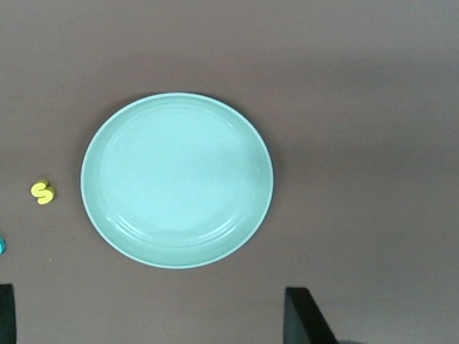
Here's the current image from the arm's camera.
Any idea how wide the blue plate at [177, 172] is? In centimeters, please. Roughly is fine. -> It measures about 19 centimeters.
Let me know the depth of the blue plate at [177, 172]. In centimeters, please. Roughly is fine. -> Its depth is about 49 centimeters.
